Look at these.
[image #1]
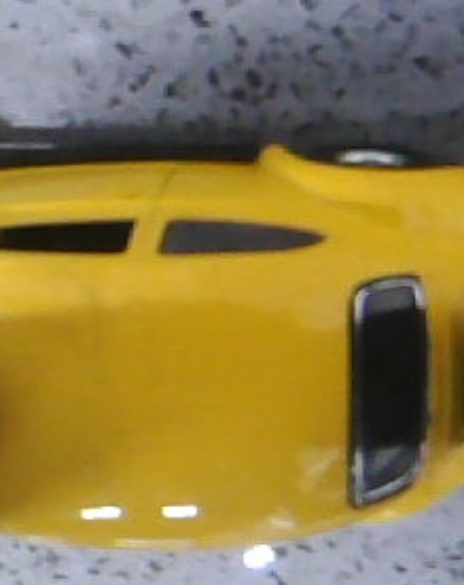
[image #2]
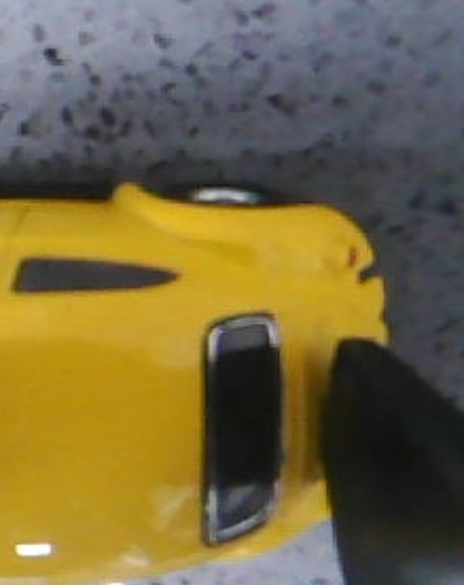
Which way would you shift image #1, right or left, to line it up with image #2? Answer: left
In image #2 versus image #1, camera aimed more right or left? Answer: right
